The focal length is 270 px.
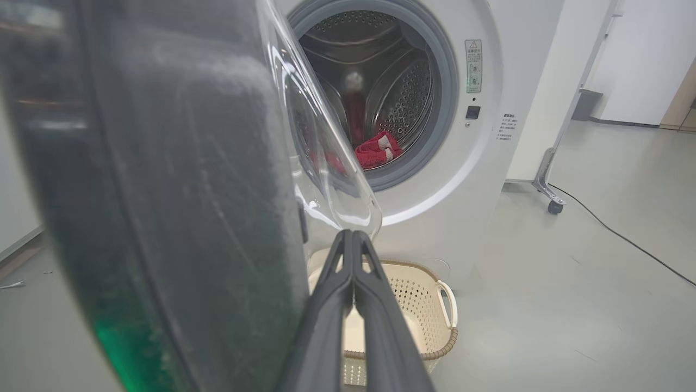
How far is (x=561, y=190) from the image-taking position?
1312 millimetres

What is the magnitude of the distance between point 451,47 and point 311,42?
1.380 ft

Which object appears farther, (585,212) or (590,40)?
(585,212)

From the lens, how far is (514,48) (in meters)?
0.388

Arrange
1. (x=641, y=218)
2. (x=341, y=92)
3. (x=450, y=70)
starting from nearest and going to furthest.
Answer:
(x=450, y=70) < (x=341, y=92) < (x=641, y=218)

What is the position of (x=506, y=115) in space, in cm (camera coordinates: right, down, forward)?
(26.7, -16.2, 44.1)

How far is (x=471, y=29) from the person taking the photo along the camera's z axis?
0.387 m

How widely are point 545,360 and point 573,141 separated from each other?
2327mm

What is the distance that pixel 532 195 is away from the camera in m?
1.252

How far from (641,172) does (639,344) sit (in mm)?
1683

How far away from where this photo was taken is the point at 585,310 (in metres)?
0.681

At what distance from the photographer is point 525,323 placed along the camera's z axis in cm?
63.7

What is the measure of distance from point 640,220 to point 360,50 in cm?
140.9

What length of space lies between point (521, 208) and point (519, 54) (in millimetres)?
928

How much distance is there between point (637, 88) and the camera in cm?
255.0

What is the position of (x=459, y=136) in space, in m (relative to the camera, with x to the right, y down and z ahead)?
(0.201, -0.136, 0.476)

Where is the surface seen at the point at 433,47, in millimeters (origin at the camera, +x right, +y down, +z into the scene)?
(128, -250, 395)

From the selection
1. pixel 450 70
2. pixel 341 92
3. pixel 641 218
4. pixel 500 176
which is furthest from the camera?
pixel 641 218

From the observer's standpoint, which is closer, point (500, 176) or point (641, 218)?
point (500, 176)

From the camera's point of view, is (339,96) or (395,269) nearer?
(395,269)

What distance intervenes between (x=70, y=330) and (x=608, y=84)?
164.82 inches

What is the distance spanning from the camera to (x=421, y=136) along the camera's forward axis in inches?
19.67

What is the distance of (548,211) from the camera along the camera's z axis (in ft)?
3.714
